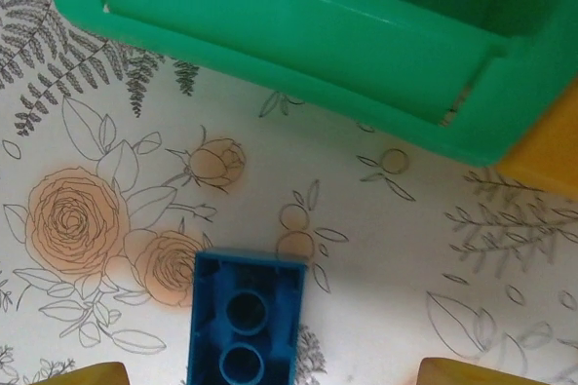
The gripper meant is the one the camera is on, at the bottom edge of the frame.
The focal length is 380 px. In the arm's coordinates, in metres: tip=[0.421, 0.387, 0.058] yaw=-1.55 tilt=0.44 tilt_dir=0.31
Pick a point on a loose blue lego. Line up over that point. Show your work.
Loose blue lego: at (244, 336)
Going straight down, the gripper lands at: (281, 353)
Gap right in the image ≈ -0.011 m
Gap up in the image ≈ 0.005 m
Image right, in the arm's axes = (cos(yaw), sin(yaw)) = (cos(-1.55), sin(-1.55)) = (0.021, -1.000)
Image up, in the arm's axes = (-sin(yaw), cos(yaw)) = (1.000, 0.021)
Move = gap right × image right + gap up × image up = -0.011 × (0.021, -1.000) + 0.005 × (1.000, 0.021) = (0.005, 0.011) m
New position = tip + move = (0.421, 0.387) + (0.005, 0.011) = (0.426, 0.398) m
Length of the move = √(0.005² + 0.011²) = 0.012 m
Already lined up (within 0.02 m)? 0.012 < 0.02, so yes
